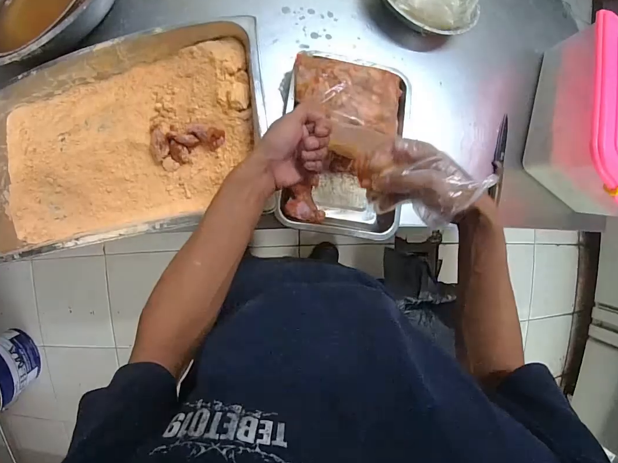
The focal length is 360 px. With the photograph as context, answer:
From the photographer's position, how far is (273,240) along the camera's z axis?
136.6 cm

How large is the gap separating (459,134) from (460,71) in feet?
0.486

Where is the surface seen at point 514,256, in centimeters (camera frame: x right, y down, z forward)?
(100.9, 9.6, 156.3)

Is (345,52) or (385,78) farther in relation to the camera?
(345,52)

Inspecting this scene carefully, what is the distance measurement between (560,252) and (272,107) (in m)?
1.804

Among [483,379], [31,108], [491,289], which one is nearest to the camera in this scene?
[483,379]

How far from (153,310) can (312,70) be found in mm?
426

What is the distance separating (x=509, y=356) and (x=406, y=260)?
0.830m

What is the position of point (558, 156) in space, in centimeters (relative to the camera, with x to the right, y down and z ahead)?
(49.8, -16.8, 58.7)

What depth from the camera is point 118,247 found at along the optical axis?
1.287m

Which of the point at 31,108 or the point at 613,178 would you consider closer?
the point at 613,178

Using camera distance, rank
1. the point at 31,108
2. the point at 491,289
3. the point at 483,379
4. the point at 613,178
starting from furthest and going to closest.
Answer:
the point at 31,108 > the point at 613,178 > the point at 491,289 > the point at 483,379

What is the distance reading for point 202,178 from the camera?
0.564m

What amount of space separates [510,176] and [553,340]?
152.0cm

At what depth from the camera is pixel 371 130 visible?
0.547 metres

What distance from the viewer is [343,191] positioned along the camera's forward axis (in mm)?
622

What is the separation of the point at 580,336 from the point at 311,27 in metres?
2.001

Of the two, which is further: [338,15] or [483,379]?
[338,15]

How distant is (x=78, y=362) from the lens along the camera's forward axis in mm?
1230

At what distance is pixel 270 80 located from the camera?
1.938 ft

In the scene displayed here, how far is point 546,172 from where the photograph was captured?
2.041 feet

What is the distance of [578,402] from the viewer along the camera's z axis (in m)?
1.450

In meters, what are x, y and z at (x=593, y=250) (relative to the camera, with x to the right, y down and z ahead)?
(1.473, 0.038, 1.432)
